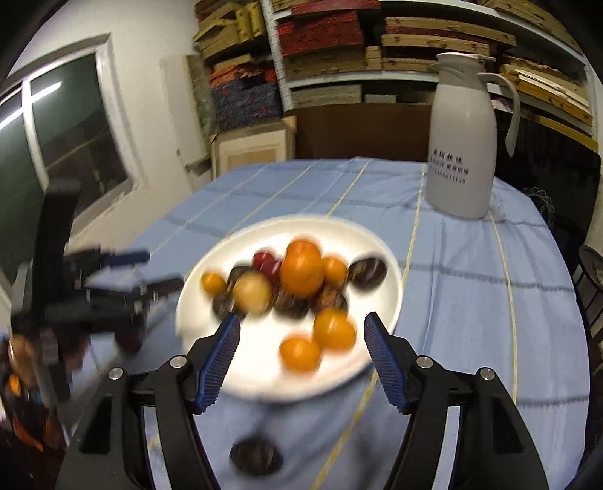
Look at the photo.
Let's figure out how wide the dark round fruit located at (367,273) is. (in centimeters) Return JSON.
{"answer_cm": 4.4}

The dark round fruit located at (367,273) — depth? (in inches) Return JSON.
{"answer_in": 9.6}

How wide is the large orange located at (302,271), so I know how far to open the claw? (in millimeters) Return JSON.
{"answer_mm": 44}

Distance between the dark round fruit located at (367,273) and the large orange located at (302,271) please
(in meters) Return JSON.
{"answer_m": 0.076}

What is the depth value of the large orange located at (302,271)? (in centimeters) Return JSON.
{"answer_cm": 21.6}

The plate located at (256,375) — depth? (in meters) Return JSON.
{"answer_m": 0.197}

